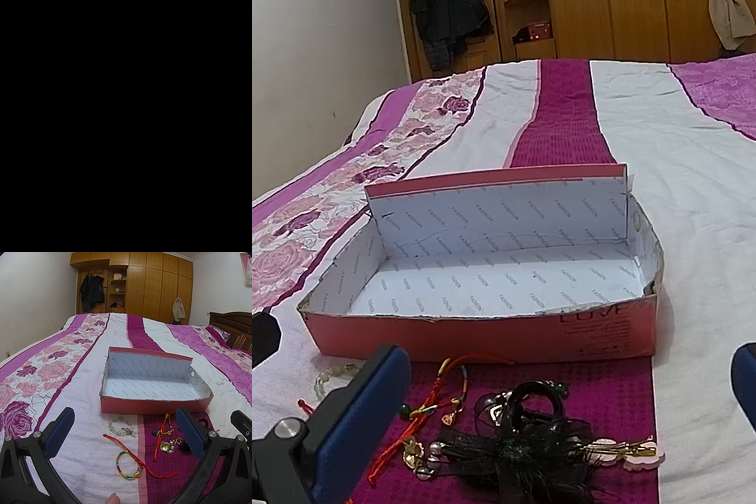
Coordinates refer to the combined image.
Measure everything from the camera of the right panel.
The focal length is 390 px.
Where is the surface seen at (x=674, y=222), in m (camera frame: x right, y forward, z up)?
(0.175, 0.374, 0.030)

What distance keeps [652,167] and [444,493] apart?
496 mm

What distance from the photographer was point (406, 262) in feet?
1.347

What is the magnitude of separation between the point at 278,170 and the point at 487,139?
1598 millimetres

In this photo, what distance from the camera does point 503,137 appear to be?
2.734ft

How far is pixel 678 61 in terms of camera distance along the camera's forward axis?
221.5 centimetres

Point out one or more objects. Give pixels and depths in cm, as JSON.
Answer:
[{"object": "gold hairpin", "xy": [635, 452], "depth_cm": 17.3}, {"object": "black feather hair clip", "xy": [523, 449], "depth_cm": 16.5}, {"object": "open pink box", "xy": [478, 335], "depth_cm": 24.4}]

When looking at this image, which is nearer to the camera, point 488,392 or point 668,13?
point 488,392

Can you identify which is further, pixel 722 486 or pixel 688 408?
pixel 688 408

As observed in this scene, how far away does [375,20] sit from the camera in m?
2.574

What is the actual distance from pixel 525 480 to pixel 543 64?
1339mm

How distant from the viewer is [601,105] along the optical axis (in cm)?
101.4

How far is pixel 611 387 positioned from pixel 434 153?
68.4 cm

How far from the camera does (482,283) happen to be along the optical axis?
34.6cm

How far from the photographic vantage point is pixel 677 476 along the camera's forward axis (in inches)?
6.23

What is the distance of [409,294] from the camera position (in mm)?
351

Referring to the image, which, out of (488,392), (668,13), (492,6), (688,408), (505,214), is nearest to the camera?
(688,408)

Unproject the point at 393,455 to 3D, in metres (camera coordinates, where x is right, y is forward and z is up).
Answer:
(-0.071, 0.207, -0.121)
